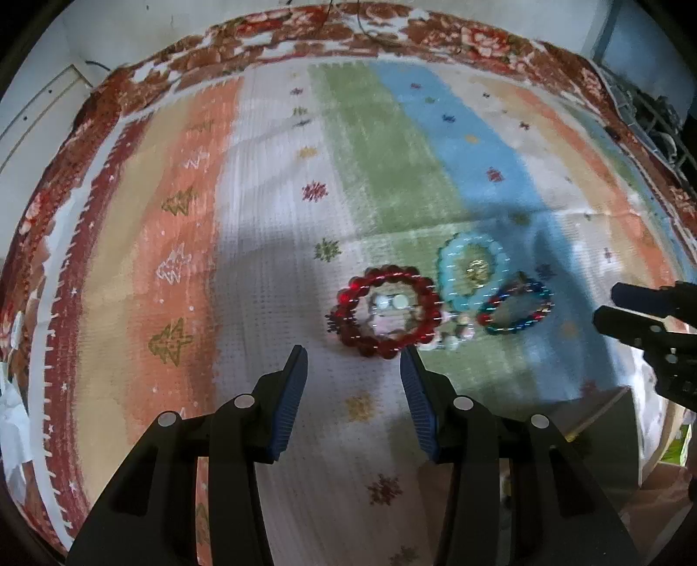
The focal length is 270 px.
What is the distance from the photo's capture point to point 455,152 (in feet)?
0.844

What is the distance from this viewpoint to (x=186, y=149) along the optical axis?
253 millimetres

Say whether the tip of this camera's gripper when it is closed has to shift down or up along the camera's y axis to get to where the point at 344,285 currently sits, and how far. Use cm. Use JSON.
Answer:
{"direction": "up", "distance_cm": 3.6}

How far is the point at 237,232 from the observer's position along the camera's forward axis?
8.00 inches

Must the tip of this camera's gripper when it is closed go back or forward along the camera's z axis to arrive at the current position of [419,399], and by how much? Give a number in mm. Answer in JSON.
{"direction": "back", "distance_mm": 43}

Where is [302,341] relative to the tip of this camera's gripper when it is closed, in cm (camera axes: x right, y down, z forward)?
(-3.3, 0.0, 4.0)

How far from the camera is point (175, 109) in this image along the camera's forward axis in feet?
1.003

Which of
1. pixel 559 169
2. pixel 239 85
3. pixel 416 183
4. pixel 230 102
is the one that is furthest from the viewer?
pixel 239 85

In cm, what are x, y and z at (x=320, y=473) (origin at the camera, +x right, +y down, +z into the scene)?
(-2.0, 11.3, 13.3)

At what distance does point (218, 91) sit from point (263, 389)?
0.480 meters

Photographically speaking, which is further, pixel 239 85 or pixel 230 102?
pixel 239 85

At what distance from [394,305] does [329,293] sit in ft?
0.150

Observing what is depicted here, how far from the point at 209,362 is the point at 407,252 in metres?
0.166

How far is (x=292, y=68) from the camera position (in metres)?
0.351

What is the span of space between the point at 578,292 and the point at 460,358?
0.154 metres

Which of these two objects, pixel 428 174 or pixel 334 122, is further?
pixel 334 122

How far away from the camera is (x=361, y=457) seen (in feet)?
0.460

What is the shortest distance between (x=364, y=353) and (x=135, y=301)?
197mm

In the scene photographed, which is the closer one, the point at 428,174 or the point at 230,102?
the point at 428,174

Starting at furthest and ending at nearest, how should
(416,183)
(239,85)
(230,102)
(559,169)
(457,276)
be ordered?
1. (239,85)
2. (230,102)
3. (559,169)
4. (416,183)
5. (457,276)

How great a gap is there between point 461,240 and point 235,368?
19.9 centimetres

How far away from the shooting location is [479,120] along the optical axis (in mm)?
298

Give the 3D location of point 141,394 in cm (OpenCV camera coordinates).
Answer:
(-16.0, 8.0, 14.3)

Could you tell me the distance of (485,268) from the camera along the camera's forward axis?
0.200m

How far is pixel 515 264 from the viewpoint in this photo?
20.3 cm

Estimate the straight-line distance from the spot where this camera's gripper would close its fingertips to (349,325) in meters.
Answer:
0.048

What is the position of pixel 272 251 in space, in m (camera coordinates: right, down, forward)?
(-0.062, -0.028, 0.198)
